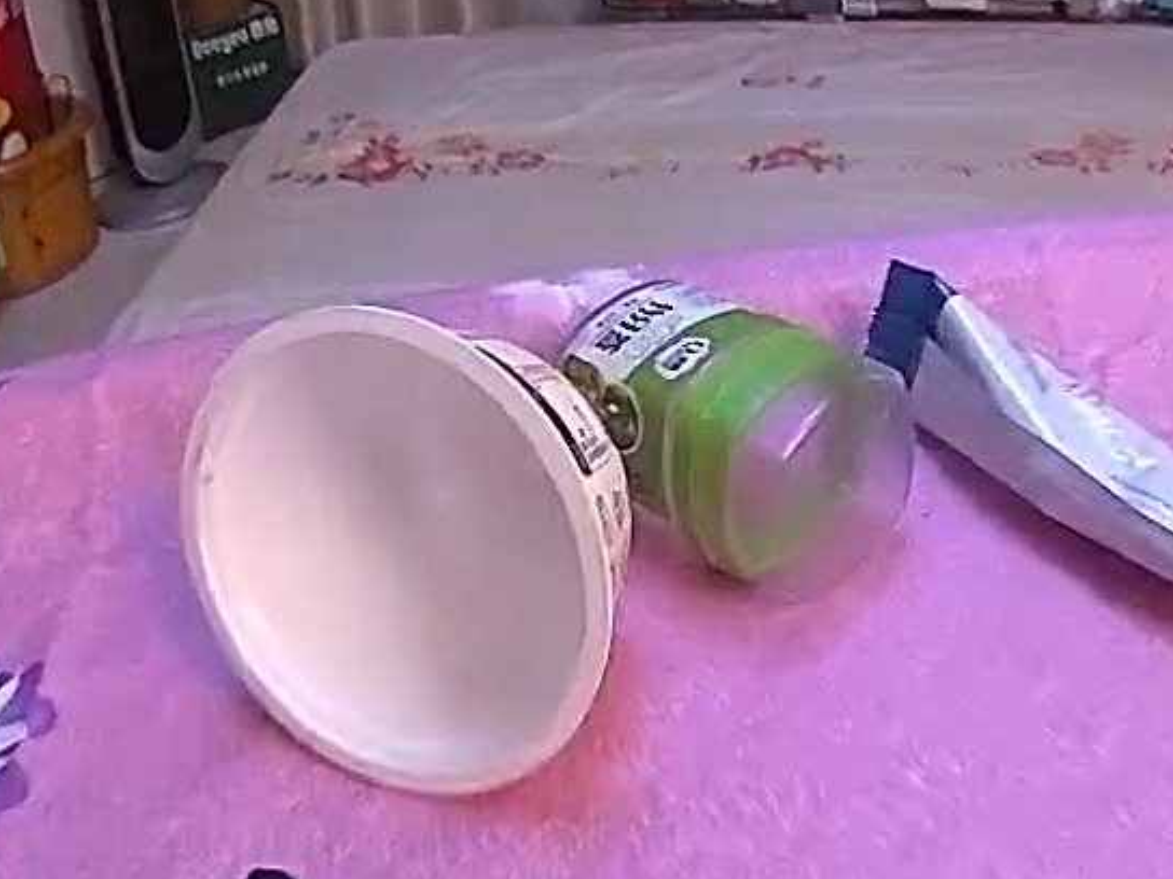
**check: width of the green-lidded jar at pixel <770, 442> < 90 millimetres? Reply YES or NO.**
YES

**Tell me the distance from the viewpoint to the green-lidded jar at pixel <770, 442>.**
26.8 centimetres

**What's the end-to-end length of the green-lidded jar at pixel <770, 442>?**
8.2 centimetres

